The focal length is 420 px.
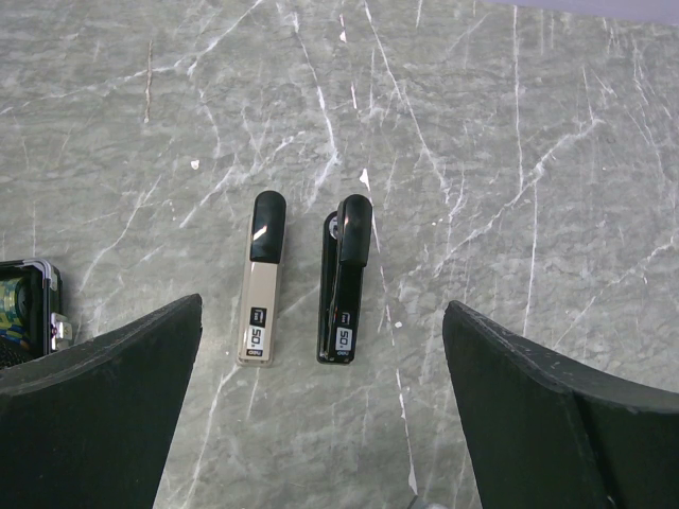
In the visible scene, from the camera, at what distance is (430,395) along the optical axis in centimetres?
39.6

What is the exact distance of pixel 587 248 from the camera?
19.48 inches

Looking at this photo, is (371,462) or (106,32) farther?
(106,32)

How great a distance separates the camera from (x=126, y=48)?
0.438 metres

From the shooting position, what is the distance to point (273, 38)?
48.6cm

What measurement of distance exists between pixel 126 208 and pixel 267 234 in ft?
0.480

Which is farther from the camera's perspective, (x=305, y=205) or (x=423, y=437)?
(x=305, y=205)

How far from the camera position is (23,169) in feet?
1.233

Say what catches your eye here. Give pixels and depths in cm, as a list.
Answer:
- black stapler (344, 281): 36.0 cm

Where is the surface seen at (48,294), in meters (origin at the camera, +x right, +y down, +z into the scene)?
(-0.222, 0.028, 0.315)

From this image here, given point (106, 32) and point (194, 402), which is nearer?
point (194, 402)

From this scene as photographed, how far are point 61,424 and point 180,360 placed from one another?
0.055 metres

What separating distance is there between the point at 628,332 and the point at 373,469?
1.100 ft

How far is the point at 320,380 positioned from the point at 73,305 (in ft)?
0.730

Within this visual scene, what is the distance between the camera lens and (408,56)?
525mm

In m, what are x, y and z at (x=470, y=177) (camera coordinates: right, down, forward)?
(0.156, -0.094, 0.488)

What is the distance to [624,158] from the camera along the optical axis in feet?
1.833

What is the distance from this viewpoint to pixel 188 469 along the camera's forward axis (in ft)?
1.092
